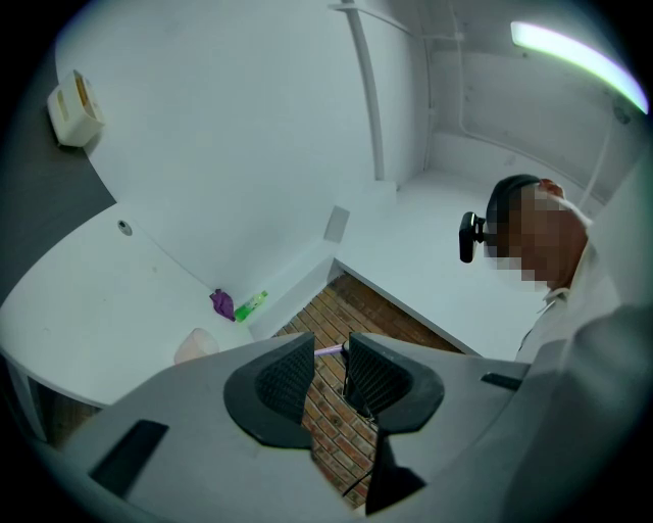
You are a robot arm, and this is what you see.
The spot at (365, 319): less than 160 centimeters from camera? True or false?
true
